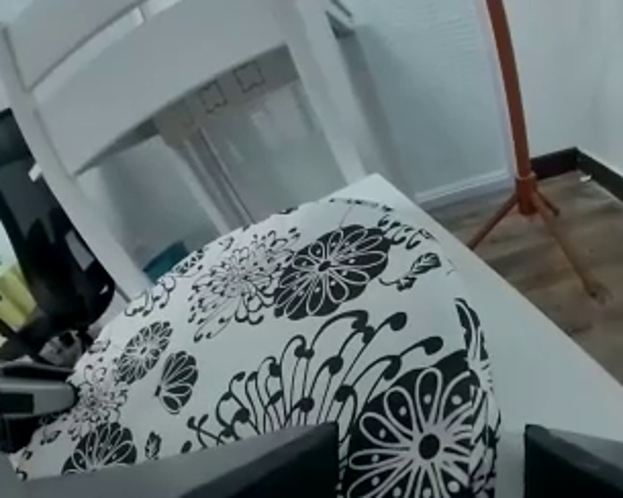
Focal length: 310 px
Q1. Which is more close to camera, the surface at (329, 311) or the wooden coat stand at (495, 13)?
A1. The surface at (329, 311).

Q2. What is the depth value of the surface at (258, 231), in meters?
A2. It's roughly 0.249 m from the lens.

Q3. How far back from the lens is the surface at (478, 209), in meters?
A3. Around 0.994 m.

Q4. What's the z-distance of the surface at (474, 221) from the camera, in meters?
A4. I'd say 0.946 m.

